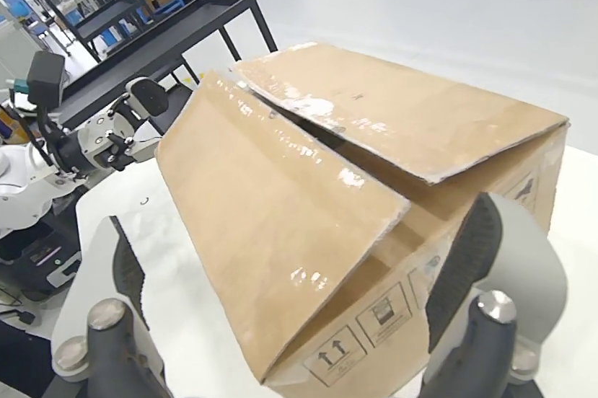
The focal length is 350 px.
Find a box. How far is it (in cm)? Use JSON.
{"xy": [323, 177], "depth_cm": 21.4}
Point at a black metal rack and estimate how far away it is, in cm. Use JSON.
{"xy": [154, 53], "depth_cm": 88.8}
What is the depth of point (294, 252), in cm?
20.2
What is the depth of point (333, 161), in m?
0.213
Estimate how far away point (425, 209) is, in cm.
21.1
